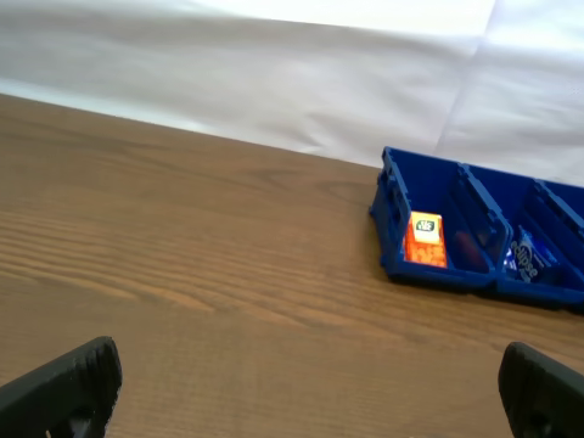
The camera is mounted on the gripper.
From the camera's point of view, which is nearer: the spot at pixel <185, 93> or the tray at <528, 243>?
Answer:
Looks like the tray at <528, 243>.
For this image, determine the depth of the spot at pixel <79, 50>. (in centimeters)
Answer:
About 55.5 centimeters.
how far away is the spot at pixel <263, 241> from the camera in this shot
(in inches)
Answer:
Around 16.2 inches.
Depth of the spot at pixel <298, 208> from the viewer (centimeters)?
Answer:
Approximately 48.0 centimeters.
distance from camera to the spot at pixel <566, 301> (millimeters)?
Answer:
I'd estimate 379 millimeters.
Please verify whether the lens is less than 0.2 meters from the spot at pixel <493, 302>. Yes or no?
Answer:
no
